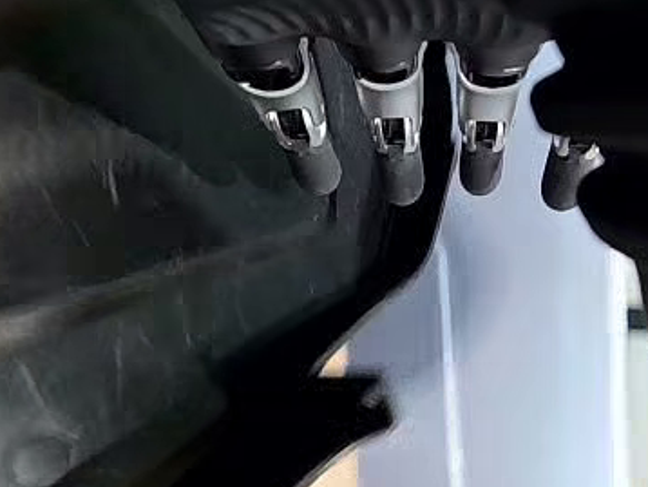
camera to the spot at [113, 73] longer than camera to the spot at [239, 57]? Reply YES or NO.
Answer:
YES
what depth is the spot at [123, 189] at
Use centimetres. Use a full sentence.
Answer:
In this image, the depth of the spot at [123, 189] is roughly 13.1 cm.
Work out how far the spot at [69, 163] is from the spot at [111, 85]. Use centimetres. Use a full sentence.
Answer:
Between the spot at [69, 163] and the spot at [111, 85], the distance is 1.9 cm.
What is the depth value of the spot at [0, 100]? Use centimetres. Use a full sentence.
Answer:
From the viewpoint of this photo, the spot at [0, 100] is 11.4 cm away.
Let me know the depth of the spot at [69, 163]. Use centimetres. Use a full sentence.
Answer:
From the viewpoint of this photo, the spot at [69, 163] is 12.3 cm away.
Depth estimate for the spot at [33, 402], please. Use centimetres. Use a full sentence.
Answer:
The distance between the lens and the spot at [33, 402] is 11.6 cm.
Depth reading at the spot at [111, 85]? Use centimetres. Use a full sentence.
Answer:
Relative to the camera, the spot at [111, 85] sits at a depth of 13.0 cm.
